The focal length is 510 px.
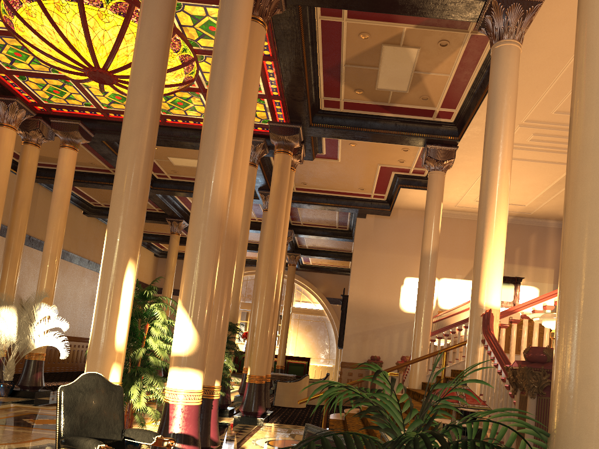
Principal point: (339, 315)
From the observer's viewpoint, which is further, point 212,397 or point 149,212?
point 149,212

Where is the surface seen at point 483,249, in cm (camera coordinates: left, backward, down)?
(-168, -598, -77)

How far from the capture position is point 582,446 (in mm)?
1609

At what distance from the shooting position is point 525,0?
609 cm

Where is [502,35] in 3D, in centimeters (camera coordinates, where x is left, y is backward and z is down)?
(-194, -621, -342)

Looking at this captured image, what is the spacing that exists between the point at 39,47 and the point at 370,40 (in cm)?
517

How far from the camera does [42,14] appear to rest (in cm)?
730

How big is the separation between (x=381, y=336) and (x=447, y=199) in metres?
4.51

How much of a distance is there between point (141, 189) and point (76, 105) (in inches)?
289

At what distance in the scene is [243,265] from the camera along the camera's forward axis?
10816mm

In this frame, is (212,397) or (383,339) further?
(383,339)

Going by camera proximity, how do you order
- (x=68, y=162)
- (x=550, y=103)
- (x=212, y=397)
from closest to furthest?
(x=212, y=397), (x=550, y=103), (x=68, y=162)

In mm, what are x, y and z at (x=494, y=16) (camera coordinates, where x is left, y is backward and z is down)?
(-1840, -6204, -3642)

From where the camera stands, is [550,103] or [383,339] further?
[383,339]

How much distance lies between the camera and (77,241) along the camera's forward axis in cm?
1884

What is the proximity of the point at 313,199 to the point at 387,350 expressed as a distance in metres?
5.13

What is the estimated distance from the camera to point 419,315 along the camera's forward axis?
33.5 feet

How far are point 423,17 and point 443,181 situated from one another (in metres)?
3.78

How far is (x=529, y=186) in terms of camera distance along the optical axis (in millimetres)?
13234

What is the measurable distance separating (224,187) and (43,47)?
17.2 ft

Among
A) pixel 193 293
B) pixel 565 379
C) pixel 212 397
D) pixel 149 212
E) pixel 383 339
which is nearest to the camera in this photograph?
pixel 565 379

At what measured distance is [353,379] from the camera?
51.3 feet

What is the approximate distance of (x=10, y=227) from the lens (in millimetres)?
10753
